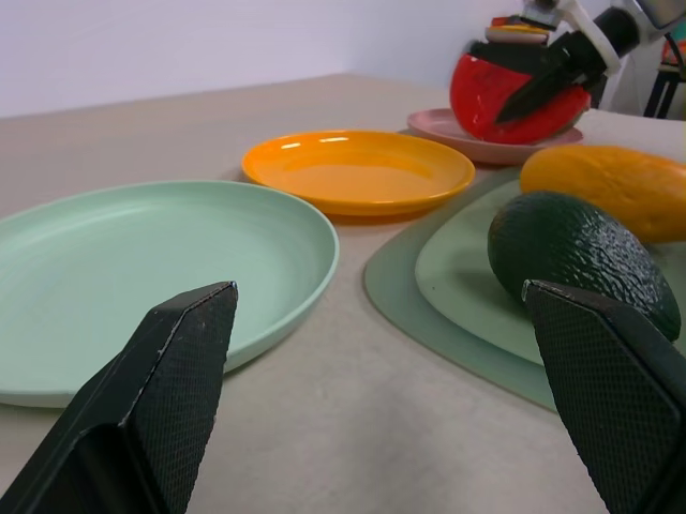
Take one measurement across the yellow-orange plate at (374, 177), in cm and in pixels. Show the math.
True span ≈ 16.5 cm
Edge pixels: (245, 177), (474, 177)
Span in pixels = 474 − 245 = 229 px
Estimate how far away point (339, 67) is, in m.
0.834
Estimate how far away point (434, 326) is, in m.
0.183
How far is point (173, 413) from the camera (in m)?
0.067
